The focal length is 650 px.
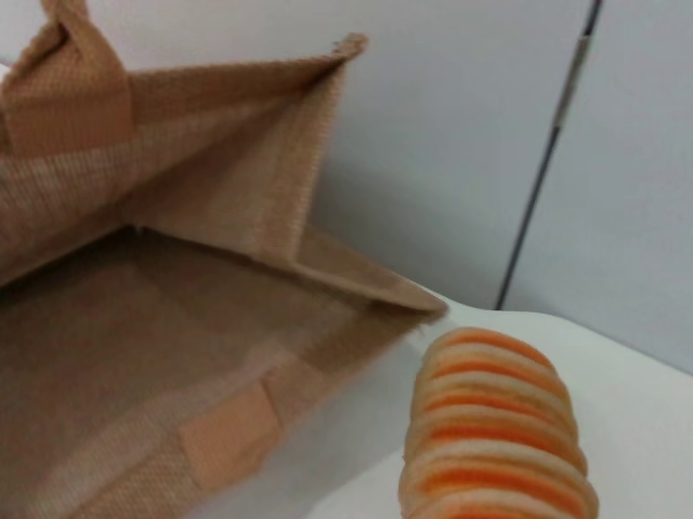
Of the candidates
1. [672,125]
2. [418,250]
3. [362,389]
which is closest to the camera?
[672,125]

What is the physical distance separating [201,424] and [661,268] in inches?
9.36

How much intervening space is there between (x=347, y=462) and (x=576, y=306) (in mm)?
161

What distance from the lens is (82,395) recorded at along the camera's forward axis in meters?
0.325

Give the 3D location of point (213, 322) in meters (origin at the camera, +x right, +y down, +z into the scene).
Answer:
(-0.077, 0.034, 0.363)

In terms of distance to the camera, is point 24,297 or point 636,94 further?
point 24,297

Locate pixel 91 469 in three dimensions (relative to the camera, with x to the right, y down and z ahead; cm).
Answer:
(-11.7, 9.3, 29.4)

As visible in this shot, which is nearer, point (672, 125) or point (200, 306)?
point (672, 125)

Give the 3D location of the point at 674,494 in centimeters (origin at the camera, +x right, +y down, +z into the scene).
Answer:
(14.8, 10.8, 30.6)

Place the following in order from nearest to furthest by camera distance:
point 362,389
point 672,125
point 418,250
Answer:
point 672,125
point 362,389
point 418,250

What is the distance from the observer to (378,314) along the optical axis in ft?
1.227

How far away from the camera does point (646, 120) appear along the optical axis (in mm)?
290

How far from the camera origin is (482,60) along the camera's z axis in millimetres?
315

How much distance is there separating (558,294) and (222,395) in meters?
0.194

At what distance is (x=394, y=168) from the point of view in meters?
0.387

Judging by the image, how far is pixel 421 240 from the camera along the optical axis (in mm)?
409

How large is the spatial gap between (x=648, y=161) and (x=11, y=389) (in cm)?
32.2

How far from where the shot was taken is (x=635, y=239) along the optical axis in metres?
0.328

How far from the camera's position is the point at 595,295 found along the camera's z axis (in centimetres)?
36.2

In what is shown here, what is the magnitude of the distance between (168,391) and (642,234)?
24.6 cm

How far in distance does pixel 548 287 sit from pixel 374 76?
0.506 ft

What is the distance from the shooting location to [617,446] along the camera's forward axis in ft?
1.062

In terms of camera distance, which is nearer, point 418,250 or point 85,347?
point 85,347
